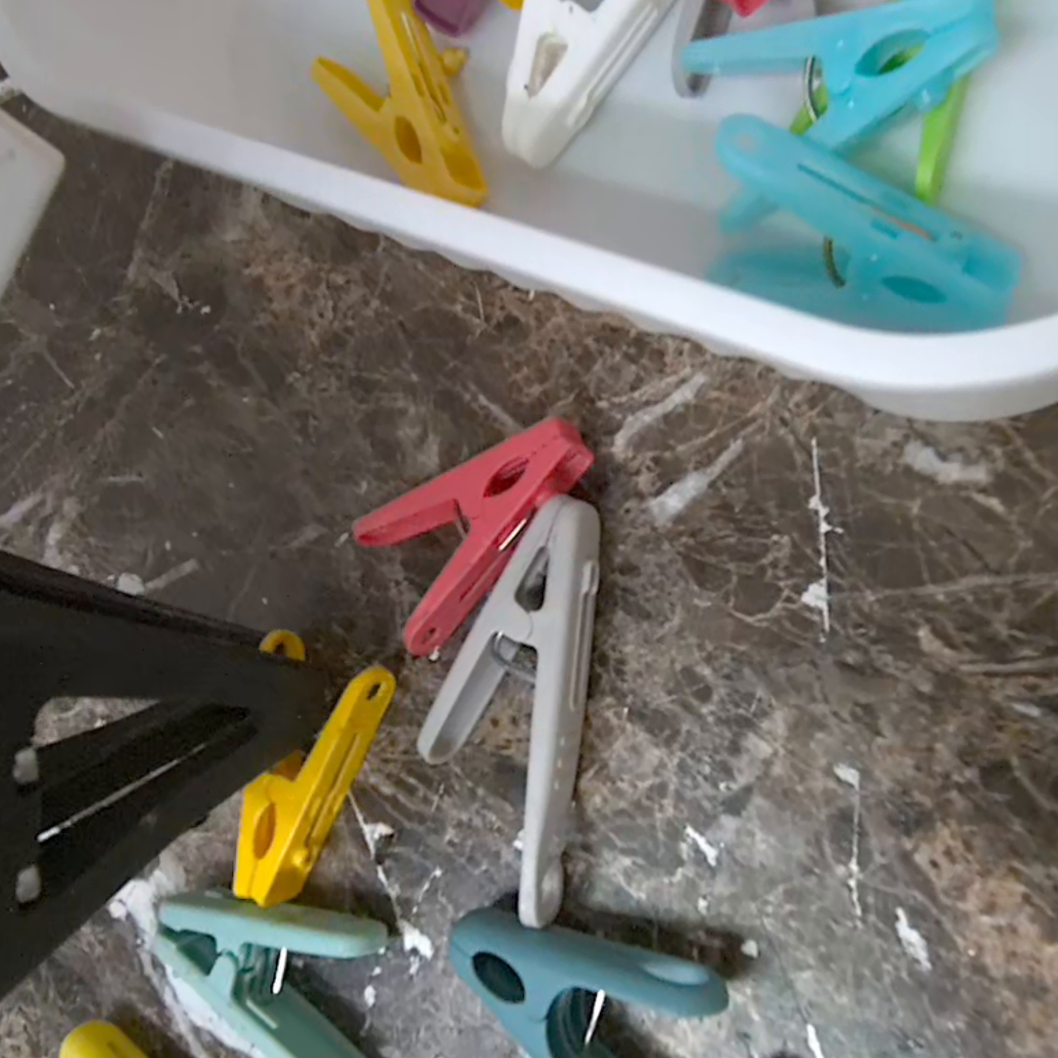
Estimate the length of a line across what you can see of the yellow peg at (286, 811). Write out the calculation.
Actual size ≈ 5.3 cm
Edges: (244, 897), (352, 680)
Size in the image = sqrt((352 - 244)^2 + (897 - 680)^2) = 242 px
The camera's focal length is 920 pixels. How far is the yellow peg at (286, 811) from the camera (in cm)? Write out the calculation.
Distance = focal length * actual size / size in the image = 920 * 5.3 / 242 = 20.1 cm
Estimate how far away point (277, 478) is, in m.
0.227
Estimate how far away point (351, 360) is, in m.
0.221
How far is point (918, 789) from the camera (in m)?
0.167
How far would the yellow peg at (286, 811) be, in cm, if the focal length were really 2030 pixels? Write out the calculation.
Distance = focal length * actual size / size in the image = 2030 * 5.3 / 242 = 44.5 cm
